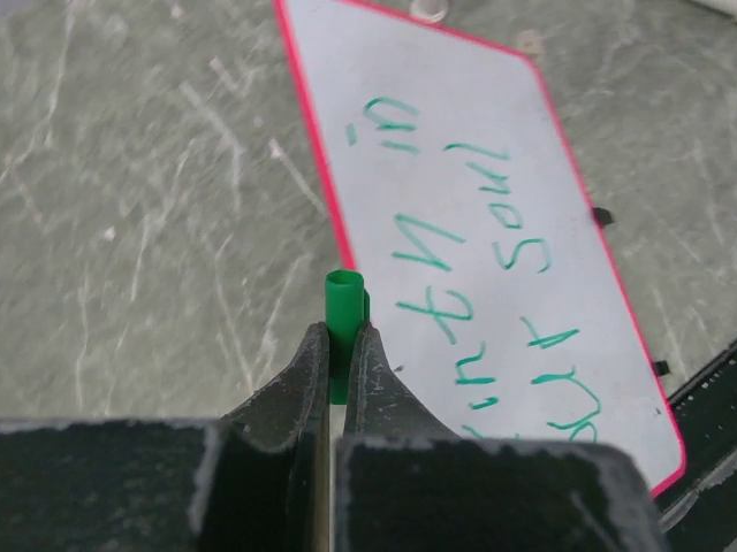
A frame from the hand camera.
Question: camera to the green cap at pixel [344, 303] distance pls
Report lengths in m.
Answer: 0.136 m.

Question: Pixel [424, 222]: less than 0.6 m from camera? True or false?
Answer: True.

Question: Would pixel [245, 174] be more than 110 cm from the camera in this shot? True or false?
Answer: False.

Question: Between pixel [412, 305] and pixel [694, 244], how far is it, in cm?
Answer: 37.5 cm.

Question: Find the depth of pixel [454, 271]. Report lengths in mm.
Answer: 336 mm.

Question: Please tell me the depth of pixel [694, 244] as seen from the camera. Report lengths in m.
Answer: 0.508 m.

